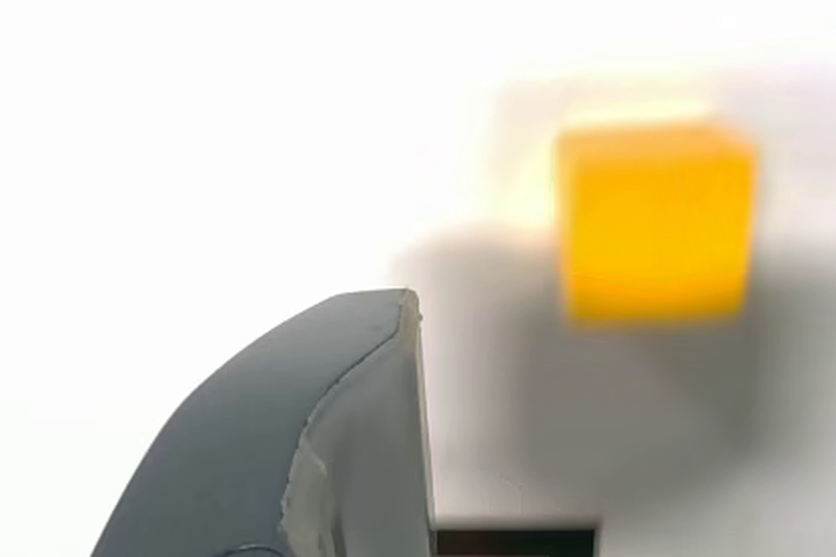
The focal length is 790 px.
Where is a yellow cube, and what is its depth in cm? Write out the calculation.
Location: (652, 197)
Endpoints: (563, 225), (751, 218)
Apparent span = sqrt((751 - 563)^2 + (225 - 218)^2) = 188 px
True span: about 4.1 cm
Distance from the camera = focal length * true span / apparent span = 790 * 4.1 / 188 = 17.2 cm
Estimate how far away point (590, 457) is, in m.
0.25
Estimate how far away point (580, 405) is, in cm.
24.3
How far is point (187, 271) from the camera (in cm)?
23.4
